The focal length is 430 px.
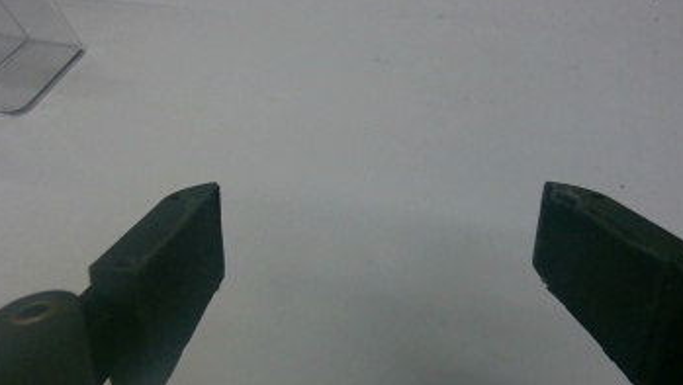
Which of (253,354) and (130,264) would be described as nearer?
(130,264)

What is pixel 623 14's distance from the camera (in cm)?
23.3

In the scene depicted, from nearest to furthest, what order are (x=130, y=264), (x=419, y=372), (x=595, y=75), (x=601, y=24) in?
(x=130, y=264) → (x=419, y=372) → (x=595, y=75) → (x=601, y=24)

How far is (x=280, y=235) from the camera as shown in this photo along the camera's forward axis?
0.17m

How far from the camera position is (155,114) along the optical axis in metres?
0.21

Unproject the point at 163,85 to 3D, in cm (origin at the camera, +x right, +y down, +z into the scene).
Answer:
(-9.5, -5.8, 22.5)

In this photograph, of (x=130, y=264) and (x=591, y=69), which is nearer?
(x=130, y=264)

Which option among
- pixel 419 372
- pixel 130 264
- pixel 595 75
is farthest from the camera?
pixel 595 75

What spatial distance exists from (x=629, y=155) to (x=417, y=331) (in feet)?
0.39

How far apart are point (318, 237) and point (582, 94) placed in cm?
14.4

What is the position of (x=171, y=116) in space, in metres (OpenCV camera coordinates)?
(-0.085, -0.038, 0.211)

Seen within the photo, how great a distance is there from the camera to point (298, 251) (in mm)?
163

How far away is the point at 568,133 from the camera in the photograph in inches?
7.38

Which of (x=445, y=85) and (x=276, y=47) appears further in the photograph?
(x=276, y=47)

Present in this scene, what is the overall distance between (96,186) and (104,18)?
14.2cm

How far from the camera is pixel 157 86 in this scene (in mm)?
225

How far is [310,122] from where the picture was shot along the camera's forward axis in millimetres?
202

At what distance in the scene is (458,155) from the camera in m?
0.18

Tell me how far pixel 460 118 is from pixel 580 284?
0.12 metres

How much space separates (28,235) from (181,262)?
142mm

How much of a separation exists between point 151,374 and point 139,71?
209 millimetres

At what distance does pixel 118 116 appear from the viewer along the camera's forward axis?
0.702 ft

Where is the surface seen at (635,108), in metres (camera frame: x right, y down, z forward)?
(0.135, -0.039, 0.194)
